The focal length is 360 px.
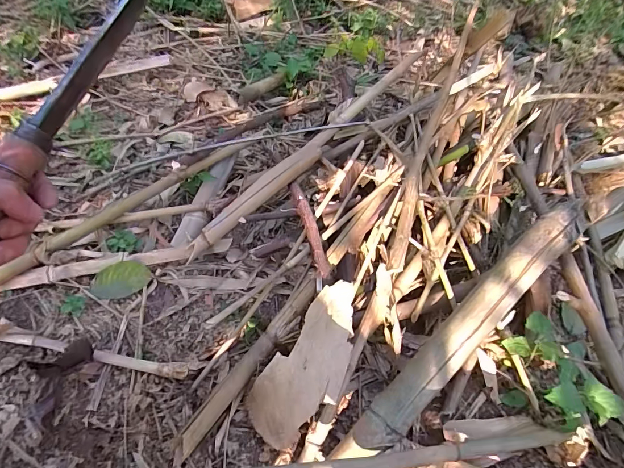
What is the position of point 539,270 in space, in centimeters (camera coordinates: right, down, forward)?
(35.0, 5.6, 56.1)

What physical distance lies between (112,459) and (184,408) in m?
0.110

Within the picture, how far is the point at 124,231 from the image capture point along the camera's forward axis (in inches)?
28.80

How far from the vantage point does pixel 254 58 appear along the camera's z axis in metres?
1.229

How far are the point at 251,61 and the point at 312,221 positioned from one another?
0.832 meters

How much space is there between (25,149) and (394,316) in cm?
51.3

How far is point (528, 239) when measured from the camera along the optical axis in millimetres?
568

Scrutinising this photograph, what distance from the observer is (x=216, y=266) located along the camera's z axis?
2.357 ft

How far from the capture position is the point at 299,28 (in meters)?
1.419

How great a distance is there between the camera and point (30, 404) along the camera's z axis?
549 mm

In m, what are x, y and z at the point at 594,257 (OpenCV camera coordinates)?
(0.585, 0.049, 0.755)

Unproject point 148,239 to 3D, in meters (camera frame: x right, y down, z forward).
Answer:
(-0.342, 0.011, 0.759)

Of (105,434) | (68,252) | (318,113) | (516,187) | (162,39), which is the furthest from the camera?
(162,39)

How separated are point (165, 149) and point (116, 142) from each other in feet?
0.377

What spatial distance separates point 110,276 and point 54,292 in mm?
102

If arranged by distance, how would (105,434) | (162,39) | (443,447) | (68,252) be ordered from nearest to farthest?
(443,447)
(105,434)
(68,252)
(162,39)

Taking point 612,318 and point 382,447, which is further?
point 612,318

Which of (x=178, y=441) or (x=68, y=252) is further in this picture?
(x=68, y=252)

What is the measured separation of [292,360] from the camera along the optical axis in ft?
1.678

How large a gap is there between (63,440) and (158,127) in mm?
729

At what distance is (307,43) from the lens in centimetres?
134.7

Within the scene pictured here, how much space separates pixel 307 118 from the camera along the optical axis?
1090mm

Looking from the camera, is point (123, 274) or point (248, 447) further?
point (123, 274)
